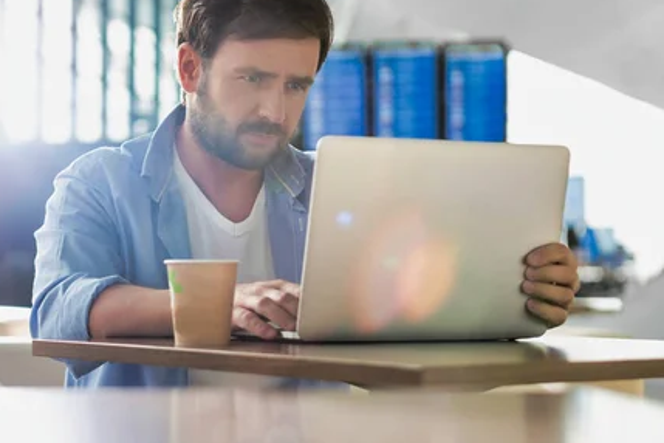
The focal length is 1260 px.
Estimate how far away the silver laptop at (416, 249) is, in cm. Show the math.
Endpoints: (306, 237), (562, 237)
Real size ≈ 29.3 cm
Apparent size = 562 - 306 = 256 px
Depth = focal length * real size / apparent size = 1260 * 29.3 / 256 = 144.2 cm
